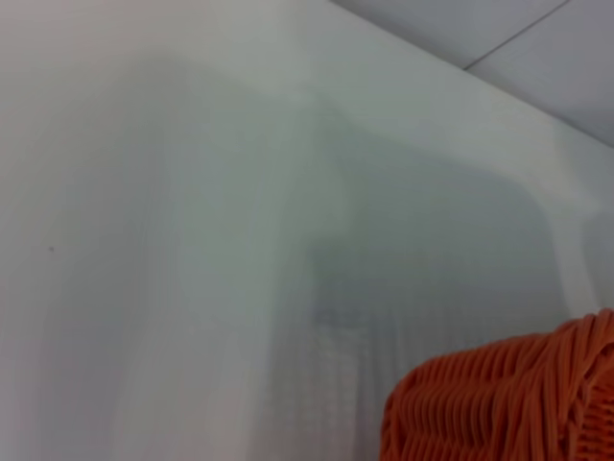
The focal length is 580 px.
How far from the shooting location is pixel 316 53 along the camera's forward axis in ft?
1.18

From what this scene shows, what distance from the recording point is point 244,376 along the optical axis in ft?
0.90

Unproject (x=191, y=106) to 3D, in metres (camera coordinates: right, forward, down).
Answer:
(-0.056, 0.301, -0.065)

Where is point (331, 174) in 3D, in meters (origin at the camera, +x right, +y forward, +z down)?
(0.018, 0.339, -0.034)

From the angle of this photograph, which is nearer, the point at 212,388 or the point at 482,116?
the point at 212,388

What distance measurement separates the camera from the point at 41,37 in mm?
270

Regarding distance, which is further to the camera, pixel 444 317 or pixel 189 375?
pixel 444 317

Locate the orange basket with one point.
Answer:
[507, 403]

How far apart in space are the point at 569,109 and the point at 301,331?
32.4cm

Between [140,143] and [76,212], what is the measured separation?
0.155 feet

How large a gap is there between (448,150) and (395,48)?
7.9 cm

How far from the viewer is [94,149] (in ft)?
0.88

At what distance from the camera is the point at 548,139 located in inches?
18.77

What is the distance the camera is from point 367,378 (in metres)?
0.31

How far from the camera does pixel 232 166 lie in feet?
1.00

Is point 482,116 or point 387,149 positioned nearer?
point 387,149

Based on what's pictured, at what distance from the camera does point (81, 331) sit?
0.790ft

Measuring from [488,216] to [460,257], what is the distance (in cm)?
4.7
